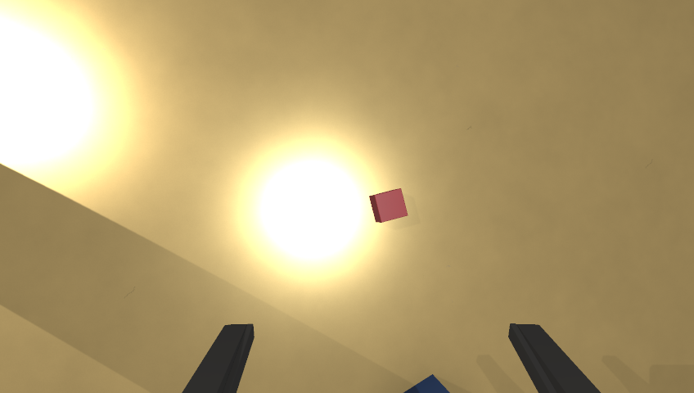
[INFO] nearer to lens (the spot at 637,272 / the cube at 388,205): The cube at 388,205.
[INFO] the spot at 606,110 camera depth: 425 millimetres.
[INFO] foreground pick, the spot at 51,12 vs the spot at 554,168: The spot at 51,12.
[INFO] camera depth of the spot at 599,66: 425 millimetres.
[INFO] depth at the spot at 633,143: 428 millimetres.
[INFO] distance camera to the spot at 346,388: 381 millimetres.
